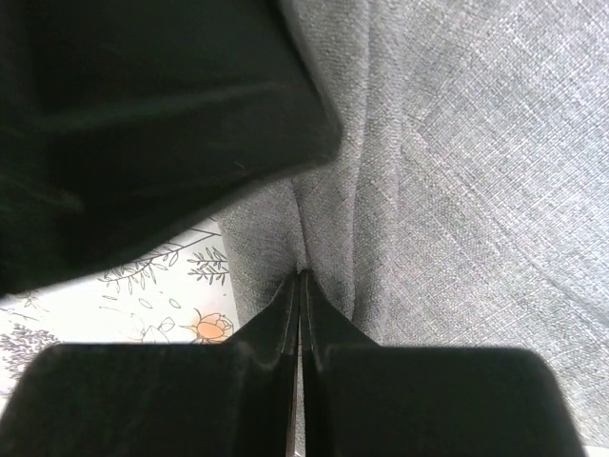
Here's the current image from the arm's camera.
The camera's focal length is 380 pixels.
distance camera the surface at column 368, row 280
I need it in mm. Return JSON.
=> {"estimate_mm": 142}
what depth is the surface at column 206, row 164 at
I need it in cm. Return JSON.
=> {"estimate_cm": 7}
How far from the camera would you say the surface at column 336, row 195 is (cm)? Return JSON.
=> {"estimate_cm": 13}
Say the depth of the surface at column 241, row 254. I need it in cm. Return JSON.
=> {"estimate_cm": 14}
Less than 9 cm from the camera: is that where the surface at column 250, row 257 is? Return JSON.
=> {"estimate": false}
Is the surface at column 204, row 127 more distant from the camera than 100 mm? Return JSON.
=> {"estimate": false}
